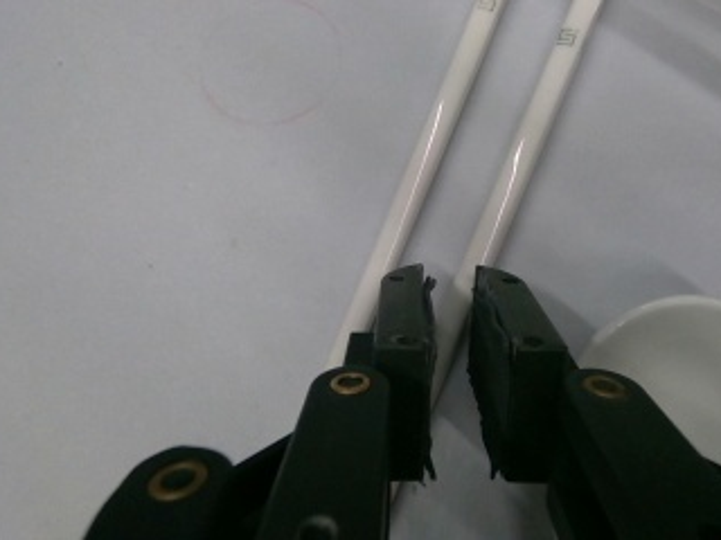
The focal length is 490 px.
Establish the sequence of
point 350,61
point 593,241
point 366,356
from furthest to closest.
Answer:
point 350,61
point 593,241
point 366,356

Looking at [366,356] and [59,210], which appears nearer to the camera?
[366,356]

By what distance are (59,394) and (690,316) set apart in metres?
0.140

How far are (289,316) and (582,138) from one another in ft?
0.274

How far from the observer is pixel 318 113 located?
129 mm

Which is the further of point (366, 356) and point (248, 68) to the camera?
point (248, 68)

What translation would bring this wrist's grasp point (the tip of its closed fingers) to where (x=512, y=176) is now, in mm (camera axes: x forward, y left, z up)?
(6, -20, 29)

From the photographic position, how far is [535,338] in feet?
0.224

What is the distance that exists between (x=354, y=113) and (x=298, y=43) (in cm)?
2.7

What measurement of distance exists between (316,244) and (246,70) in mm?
54

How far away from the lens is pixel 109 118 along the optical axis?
137 mm

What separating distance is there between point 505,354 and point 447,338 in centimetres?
2.4

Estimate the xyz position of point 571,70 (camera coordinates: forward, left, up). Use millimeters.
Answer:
(122, -54, 51)

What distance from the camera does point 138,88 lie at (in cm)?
13.8

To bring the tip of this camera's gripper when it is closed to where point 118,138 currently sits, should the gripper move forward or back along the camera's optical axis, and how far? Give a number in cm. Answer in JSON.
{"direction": "forward", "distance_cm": 2.4}

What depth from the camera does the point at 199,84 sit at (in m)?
0.136

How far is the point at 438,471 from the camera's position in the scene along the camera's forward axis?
0.104 metres

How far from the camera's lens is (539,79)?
122 millimetres

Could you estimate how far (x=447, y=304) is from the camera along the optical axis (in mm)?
94

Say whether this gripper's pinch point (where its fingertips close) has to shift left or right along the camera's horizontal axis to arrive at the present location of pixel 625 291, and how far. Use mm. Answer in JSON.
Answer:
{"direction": "right", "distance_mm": 43}

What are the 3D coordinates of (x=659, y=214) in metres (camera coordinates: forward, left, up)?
(0.110, -0.070, 0.013)

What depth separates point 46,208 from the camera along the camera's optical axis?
0.437 feet

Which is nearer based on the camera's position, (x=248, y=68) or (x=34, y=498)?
(x=34, y=498)

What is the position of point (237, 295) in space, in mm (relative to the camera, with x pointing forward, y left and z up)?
(120, 29, -6)

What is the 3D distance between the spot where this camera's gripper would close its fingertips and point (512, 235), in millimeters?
24

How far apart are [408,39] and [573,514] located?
0.385 feet

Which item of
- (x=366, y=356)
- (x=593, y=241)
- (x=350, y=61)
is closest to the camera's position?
(x=366, y=356)
